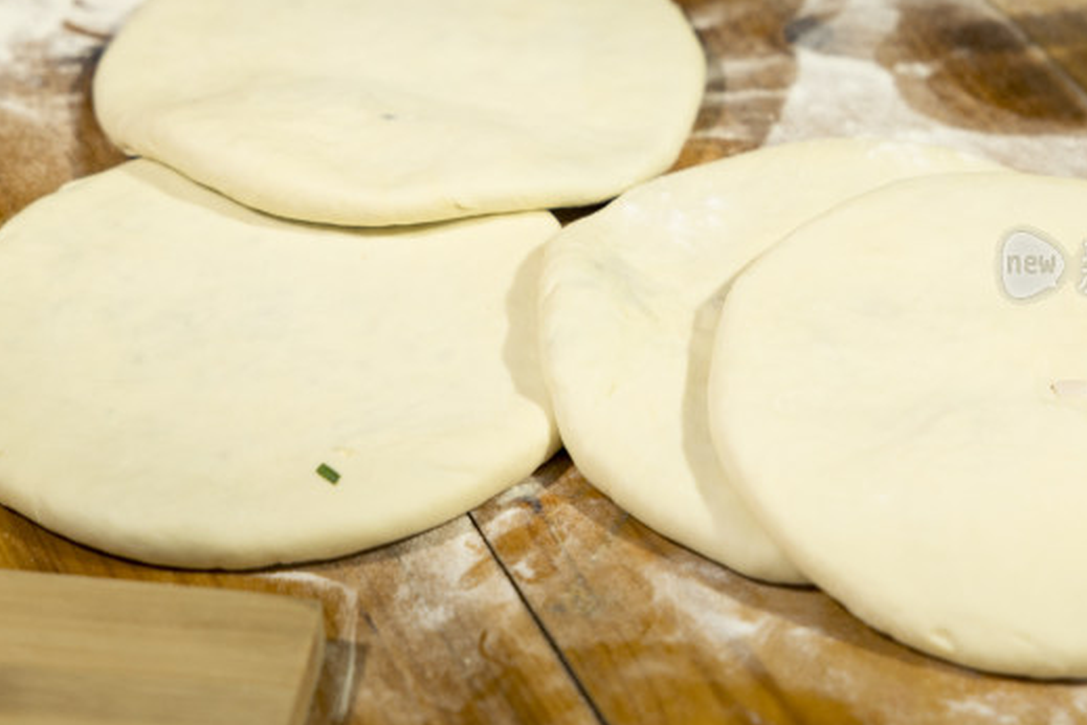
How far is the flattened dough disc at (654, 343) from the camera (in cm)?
88.8
